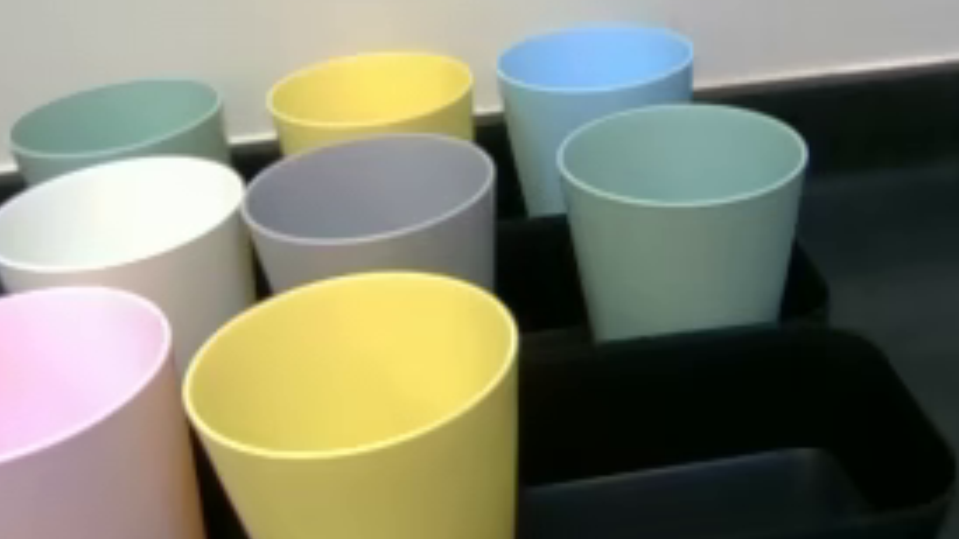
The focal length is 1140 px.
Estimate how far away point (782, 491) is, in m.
0.339
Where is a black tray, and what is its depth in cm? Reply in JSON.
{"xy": [736, 456], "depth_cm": 35.1}
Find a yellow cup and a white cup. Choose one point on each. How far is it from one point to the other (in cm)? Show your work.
Yellow cup: at (348, 390), depth ≈ 28.7 cm
White cup: at (54, 229), depth ≈ 34.9 cm
Difference in the image plane ≈ 11.4 cm
Depth difference = 34.9 - 28.7 = 6.2 cm
Distance = sqrt(difference in the image plane^2 + depth difference^2) = sqrt(11.4^2 + 6.2^2) = 13.0 cm
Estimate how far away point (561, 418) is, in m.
0.338
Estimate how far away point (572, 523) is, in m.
0.333
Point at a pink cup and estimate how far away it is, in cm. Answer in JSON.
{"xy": [5, 421], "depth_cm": 28.2}
